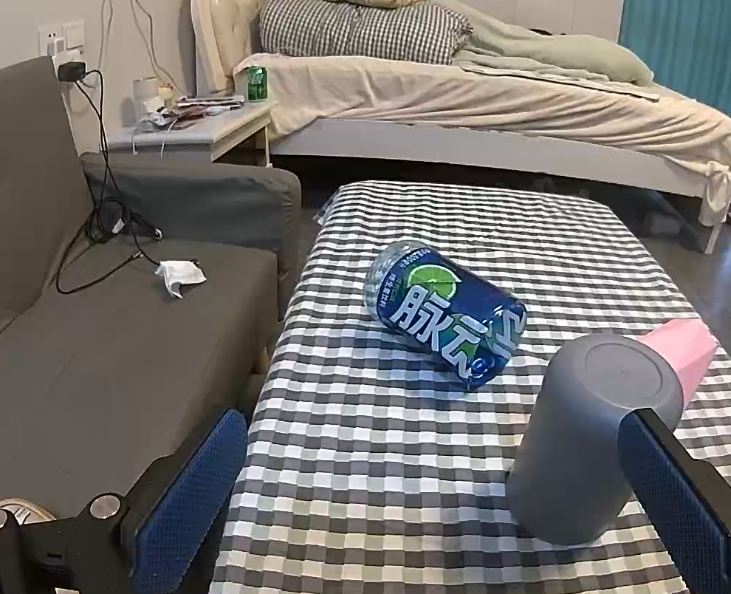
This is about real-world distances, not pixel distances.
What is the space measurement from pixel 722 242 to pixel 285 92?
6.641ft

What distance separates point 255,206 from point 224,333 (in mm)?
302

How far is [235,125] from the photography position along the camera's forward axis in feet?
3.793

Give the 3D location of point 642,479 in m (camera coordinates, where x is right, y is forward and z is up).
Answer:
(0.064, 0.087, -0.044)

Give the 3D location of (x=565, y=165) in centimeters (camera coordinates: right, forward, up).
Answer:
(70.5, 146.6, 47.4)

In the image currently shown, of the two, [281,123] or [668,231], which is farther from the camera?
[668,231]

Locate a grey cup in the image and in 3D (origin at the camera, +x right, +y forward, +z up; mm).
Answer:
[585, 430], at (89, 166, -56)

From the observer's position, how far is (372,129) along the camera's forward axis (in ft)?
4.957

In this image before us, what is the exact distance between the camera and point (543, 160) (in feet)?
4.832

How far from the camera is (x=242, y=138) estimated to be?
4.220ft

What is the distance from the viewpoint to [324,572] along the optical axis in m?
0.202

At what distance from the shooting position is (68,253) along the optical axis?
0.844 m

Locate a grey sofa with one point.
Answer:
[27,293]

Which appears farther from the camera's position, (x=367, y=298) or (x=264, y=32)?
(x=264, y=32)

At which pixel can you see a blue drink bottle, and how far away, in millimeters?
(448, 323), 293 millimeters

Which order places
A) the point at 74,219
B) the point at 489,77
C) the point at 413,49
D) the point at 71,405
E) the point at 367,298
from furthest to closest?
the point at 413,49
the point at 489,77
the point at 74,219
the point at 71,405
the point at 367,298

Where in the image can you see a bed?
(485, 108)

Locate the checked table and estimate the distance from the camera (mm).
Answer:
(419, 500), 238 mm

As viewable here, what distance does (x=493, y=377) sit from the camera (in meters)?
0.319

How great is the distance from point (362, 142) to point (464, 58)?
67.1cm

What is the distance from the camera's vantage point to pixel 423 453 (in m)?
0.266

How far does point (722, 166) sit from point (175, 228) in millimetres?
1852
